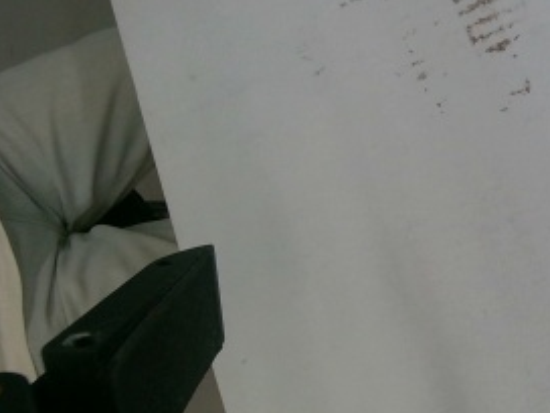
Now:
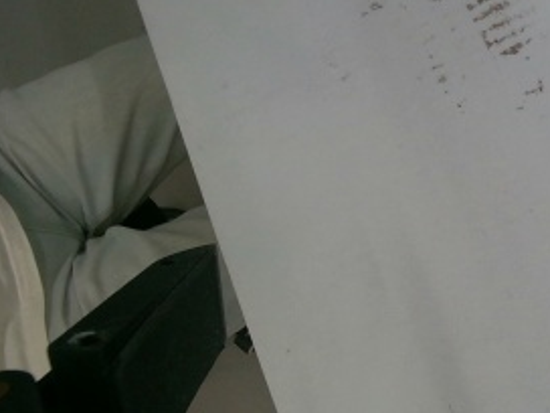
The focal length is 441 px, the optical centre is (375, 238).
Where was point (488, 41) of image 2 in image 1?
[473, 37]
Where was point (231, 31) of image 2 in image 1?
[202, 19]
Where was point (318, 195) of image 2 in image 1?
[285, 196]
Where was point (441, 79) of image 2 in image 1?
[421, 77]
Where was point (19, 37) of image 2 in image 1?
[23, 23]
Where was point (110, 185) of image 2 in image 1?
[90, 176]
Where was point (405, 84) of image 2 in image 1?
[382, 80]
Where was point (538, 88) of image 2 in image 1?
[525, 88]
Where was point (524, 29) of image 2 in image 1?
[513, 24]
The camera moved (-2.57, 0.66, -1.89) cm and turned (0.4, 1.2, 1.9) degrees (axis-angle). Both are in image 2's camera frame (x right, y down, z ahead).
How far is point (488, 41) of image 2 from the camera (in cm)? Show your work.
Match in image 1: (473, 37)
Lens distortion: small
With the camera's turn undone = (473, 37) rotated by (-0.4, -1.2, -1.9) degrees = (456, 39)
Parallax in x = 456 - 488 = -32 px
Pixels from centre = 456 - 375 = 81 px
Depth = (focal length × move right - pixels from centre × move ahead) / parallax = (441 × (-2.57) - 81 × (-1.89)) / (-32) = (-1133.37 - (-153.09)) / (-32) = -980.28 / (-32) = 30.6 cm
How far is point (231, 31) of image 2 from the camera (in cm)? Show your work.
Match in image 1: (202, 19)
Lens distortion: small
With the camera's turn undone = (202, 19) rotated by (-0.4, -1.2, -1.9) degrees = (185, 27)
Parallax in x = 185 - 231 = -46 px
Pixels from centre = 185 - 375 = -190 px
Depth = (focal length × move right - pixels from centre × move ahead) / parallax = (441 × (-2.57) - (-190) × (-1.89)) / (-46) = (-1133.37 - 359.1) / (-46) = -1492.47 / (-46) = 32.4 cm
